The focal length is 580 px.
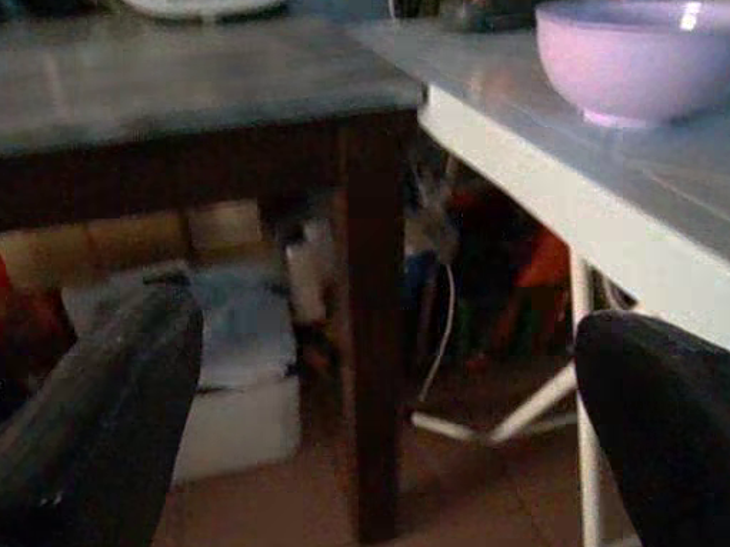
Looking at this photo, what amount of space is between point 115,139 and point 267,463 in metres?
0.755

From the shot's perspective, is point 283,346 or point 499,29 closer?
point 499,29

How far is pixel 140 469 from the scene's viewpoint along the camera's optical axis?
0.241ft

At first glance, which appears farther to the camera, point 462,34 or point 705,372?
point 462,34

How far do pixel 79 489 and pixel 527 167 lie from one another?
1.111ft

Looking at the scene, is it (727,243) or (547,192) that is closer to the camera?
(727,243)

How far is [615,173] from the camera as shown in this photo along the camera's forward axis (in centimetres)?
31.7

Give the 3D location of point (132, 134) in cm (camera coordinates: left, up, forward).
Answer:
(17.8, 10.6, 44.5)

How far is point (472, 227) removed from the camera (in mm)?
1020

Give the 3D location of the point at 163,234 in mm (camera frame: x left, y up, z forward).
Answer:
(356, 68, 1029)

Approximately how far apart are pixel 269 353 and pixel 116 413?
34.22 inches

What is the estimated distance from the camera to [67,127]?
1.418 ft

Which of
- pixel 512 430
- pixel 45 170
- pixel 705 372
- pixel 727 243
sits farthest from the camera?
pixel 512 430

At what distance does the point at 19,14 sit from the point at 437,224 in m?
0.701

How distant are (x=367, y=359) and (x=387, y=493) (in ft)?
0.915

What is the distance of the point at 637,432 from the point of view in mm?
83

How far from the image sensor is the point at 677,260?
24.8cm

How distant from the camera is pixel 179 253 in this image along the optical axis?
3.473 ft

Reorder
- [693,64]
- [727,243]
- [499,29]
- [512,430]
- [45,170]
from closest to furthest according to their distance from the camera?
[727,243] < [693,64] < [45,170] < [499,29] < [512,430]

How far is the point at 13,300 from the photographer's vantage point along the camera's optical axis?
103.8cm

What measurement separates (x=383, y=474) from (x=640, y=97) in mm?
631

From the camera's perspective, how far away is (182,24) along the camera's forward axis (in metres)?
0.743

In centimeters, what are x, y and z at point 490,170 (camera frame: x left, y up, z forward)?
(-8.7, 7.1, 40.5)
